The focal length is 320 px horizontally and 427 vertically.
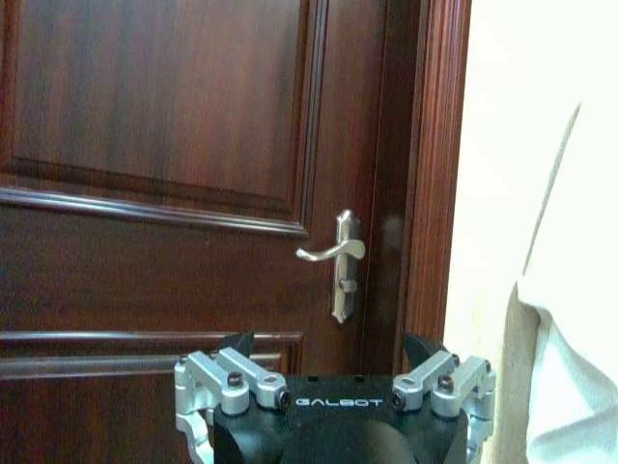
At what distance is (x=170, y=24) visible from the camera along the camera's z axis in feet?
1.431

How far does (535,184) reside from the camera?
56.8 centimetres

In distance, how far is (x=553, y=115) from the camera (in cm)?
57.7

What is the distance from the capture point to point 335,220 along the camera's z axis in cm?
53.8

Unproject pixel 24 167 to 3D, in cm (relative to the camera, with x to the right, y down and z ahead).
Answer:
(-36.7, -6.3, 38.5)

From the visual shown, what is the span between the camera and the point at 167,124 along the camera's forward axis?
44.0 cm

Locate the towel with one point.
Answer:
(569, 330)

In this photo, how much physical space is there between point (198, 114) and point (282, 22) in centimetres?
17.2

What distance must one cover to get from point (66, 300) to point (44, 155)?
0.142 metres

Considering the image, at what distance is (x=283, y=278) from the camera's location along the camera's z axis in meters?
0.510

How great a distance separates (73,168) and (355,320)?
45.2 centimetres

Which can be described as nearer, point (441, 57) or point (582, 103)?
point (441, 57)

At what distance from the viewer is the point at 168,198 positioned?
0.445 m

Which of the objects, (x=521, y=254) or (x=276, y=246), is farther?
(x=521, y=254)

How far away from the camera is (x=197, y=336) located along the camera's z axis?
467mm

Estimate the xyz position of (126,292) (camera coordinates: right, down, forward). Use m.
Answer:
(-0.266, 0.060, 0.431)

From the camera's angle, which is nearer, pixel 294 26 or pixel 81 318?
pixel 81 318

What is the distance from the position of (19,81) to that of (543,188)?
811 millimetres
